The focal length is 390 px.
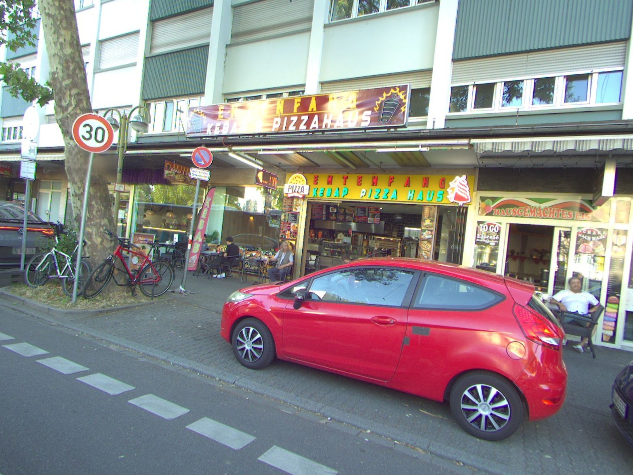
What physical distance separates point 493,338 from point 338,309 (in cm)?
146

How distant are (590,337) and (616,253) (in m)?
2.14

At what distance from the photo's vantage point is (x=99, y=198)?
645 centimetres

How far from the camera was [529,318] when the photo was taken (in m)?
3.53

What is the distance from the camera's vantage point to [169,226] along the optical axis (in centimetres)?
1865

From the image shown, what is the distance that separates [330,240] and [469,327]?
43.9 feet

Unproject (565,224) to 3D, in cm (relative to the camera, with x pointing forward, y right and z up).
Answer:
(828, 508, 25)

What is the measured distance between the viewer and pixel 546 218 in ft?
27.7

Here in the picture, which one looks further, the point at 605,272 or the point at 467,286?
the point at 605,272

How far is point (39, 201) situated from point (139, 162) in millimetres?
8063

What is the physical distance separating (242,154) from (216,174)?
3279 mm

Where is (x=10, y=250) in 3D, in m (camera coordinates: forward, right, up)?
(7.57, -6.20, -0.25)

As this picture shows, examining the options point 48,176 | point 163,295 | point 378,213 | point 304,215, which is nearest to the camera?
point 163,295

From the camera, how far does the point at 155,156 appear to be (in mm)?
11289

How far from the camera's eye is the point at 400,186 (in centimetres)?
978

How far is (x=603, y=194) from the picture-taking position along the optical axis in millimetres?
7852

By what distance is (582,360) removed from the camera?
6592mm

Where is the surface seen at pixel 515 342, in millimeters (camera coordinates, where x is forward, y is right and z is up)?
(3464, 1722, -878)

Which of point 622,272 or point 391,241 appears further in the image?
point 391,241

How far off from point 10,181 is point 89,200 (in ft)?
57.9

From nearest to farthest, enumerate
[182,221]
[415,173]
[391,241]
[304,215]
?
[415,173]
[304,215]
[391,241]
[182,221]

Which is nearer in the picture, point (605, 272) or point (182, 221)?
point (605, 272)

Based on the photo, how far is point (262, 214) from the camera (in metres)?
12.0
